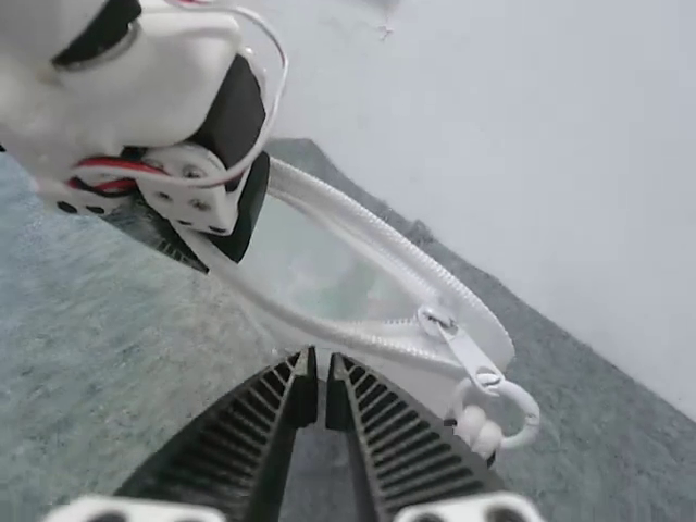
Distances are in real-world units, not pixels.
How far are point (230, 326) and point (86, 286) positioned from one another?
0.352ft

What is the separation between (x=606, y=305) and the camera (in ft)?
1.31

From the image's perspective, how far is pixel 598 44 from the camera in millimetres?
362

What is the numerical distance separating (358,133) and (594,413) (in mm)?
363

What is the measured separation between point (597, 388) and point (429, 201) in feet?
0.76

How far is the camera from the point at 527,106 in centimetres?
40.9

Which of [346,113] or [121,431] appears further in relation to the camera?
[346,113]

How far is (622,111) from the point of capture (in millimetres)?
359

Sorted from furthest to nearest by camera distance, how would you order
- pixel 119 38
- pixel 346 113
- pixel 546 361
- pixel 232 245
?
pixel 346 113 → pixel 546 361 → pixel 232 245 → pixel 119 38

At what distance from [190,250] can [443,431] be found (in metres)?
0.10

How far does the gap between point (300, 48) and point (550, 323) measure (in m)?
0.42

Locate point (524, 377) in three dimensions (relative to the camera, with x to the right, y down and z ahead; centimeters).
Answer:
(12.5, 8.7, 36.9)

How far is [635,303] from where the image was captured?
0.38 metres

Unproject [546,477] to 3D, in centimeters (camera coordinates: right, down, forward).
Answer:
(11.4, 13.1, 29.8)

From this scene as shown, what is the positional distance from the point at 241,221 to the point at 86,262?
27.6 cm

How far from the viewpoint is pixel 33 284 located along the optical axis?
345 mm

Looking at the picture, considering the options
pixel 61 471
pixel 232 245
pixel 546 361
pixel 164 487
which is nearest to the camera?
pixel 164 487

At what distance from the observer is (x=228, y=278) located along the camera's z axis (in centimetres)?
16.5

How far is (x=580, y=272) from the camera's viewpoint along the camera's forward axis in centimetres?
40.8

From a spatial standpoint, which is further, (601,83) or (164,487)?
(601,83)

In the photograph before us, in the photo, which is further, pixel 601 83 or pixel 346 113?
pixel 346 113

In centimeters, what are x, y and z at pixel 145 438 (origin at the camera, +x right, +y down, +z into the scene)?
(-11.8, 9.8, 27.2)

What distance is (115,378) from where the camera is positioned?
298 millimetres
